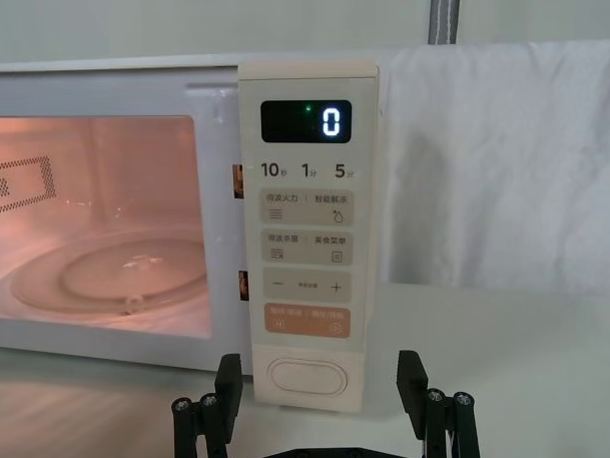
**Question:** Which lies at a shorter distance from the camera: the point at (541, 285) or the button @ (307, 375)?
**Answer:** button @ (307, 375)

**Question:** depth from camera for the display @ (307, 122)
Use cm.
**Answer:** 23

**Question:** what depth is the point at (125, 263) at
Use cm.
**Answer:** 46

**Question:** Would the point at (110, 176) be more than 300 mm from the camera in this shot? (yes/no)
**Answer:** yes

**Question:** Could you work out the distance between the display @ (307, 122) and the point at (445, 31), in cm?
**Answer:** 55

